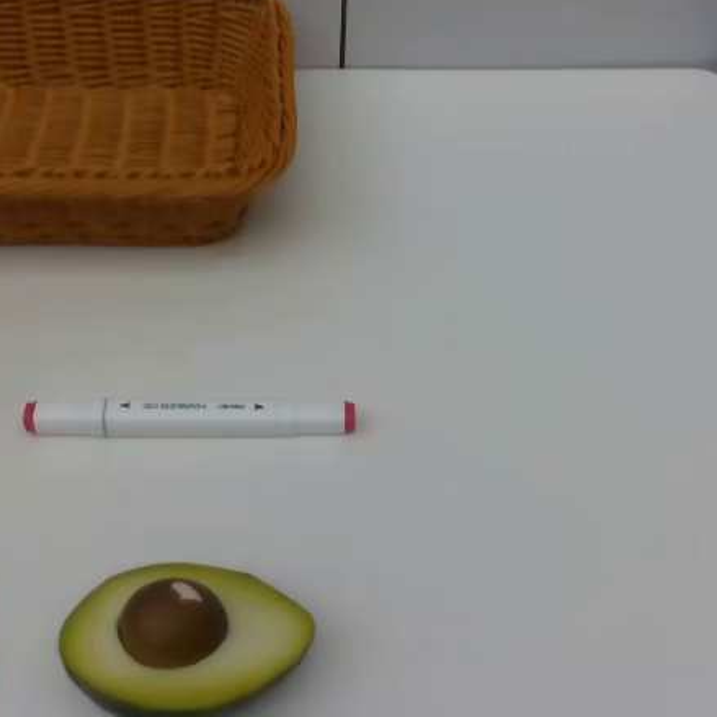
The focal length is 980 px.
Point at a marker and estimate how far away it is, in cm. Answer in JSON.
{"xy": [191, 417], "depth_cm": 45.4}
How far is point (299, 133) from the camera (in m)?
0.63
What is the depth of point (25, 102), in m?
0.62
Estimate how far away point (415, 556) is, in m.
0.42
